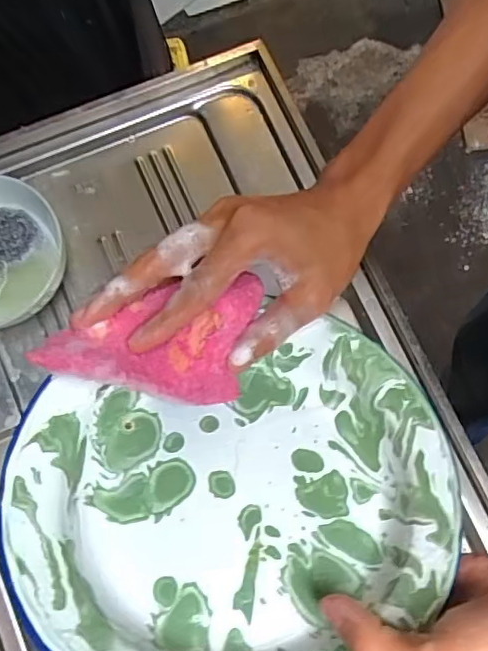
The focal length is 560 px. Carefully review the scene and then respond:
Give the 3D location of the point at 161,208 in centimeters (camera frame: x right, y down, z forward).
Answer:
(-8.4, -12.0, 63.4)

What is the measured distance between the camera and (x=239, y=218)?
0.288m

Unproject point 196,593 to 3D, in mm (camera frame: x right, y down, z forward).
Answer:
(-22, 127, 258)

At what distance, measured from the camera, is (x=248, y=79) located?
65.2 cm

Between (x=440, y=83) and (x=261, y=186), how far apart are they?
0.307 meters

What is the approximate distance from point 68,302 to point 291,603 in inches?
16.68

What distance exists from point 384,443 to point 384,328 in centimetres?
27.2

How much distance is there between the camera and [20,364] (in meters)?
0.589

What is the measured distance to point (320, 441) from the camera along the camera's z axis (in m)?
0.309

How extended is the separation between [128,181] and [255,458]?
0.436 metres

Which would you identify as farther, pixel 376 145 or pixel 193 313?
pixel 376 145

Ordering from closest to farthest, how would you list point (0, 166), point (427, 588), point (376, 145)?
point (427, 588)
point (376, 145)
point (0, 166)

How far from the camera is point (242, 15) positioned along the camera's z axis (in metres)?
1.596

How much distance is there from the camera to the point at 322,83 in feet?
5.111

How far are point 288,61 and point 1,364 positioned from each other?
4.130ft

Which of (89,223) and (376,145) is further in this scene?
(89,223)

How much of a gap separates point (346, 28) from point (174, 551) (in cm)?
162.5

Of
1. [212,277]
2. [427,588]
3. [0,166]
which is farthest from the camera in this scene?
[0,166]

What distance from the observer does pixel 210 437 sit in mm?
301

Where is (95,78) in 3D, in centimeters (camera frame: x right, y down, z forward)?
(-25.1, -42.2, 108.3)

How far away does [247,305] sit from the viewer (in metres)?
0.311

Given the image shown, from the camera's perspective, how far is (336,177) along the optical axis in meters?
0.337

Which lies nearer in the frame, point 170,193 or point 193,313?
point 193,313
